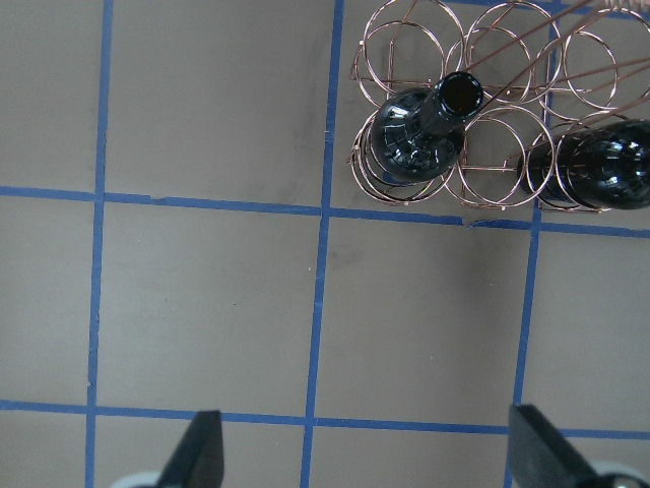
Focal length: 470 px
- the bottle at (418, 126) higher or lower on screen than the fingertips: higher
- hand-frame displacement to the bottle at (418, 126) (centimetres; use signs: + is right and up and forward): 5.1, 12.4, 17.7
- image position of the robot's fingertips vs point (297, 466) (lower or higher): higher
